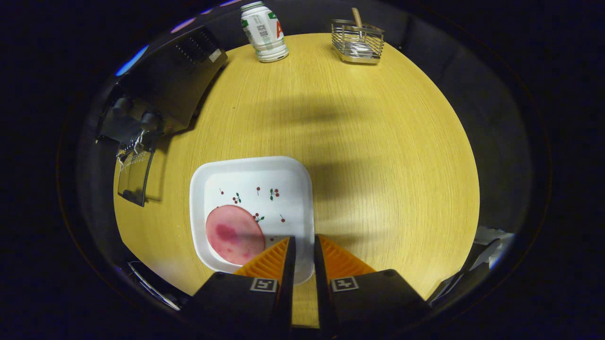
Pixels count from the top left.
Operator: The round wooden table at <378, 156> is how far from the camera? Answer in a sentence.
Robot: The camera sees the round wooden table at <378, 156> at a depth of 0.160 meters.
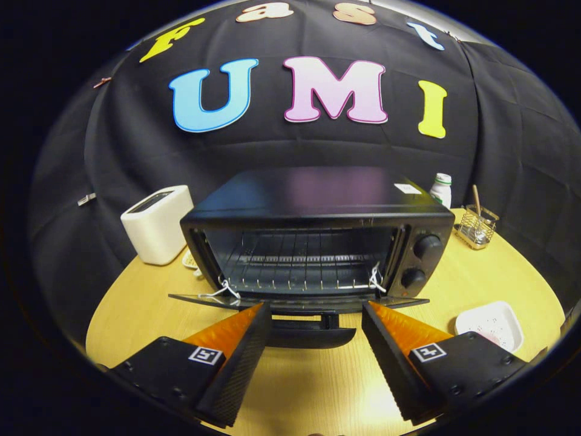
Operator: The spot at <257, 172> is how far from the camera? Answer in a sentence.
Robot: The camera sees the spot at <257, 172> at a depth of 0.386 meters.
